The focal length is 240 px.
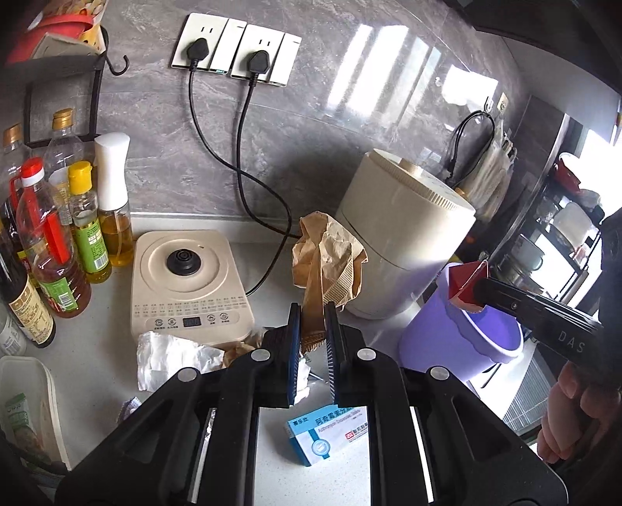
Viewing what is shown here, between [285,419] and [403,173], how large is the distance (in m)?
0.35

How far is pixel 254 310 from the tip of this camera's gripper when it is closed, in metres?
0.24

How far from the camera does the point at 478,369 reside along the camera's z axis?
241mm

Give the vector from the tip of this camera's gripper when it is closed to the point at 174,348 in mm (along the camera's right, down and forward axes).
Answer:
(-151, 75, 88)

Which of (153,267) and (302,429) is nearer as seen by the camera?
(302,429)

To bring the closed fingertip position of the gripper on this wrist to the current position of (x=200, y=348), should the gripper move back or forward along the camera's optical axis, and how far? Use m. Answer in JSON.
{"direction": "forward", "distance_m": 0.108}

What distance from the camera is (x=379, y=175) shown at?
326 millimetres

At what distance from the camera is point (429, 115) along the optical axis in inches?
16.83

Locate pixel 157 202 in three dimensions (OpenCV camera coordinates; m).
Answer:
(-0.262, -0.081, 0.344)

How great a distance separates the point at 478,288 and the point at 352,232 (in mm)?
240

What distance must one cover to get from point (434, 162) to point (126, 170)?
0.67 m

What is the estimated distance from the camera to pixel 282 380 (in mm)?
70

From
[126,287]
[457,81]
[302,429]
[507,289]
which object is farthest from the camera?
[457,81]

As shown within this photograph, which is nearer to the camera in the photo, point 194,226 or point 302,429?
point 302,429

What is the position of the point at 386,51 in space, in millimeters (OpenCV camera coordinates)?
(136, -353, 301)

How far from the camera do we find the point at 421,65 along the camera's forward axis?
1.096ft

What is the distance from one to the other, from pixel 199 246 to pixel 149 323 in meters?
0.17

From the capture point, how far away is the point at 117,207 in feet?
0.83

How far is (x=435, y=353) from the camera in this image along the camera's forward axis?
0.29 meters

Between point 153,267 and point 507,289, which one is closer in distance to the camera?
point 507,289

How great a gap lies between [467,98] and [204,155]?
61.7 cm

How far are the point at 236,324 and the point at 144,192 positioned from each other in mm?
267

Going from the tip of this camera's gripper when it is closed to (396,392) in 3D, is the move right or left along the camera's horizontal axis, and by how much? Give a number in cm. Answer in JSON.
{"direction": "right", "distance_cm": 2.6}

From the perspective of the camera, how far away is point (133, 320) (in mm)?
226

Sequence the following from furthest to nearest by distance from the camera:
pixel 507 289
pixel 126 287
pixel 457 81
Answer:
pixel 457 81 → pixel 126 287 → pixel 507 289

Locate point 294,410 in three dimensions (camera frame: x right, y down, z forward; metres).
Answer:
(-0.020, 0.198, 0.246)

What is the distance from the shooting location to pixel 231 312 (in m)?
0.30
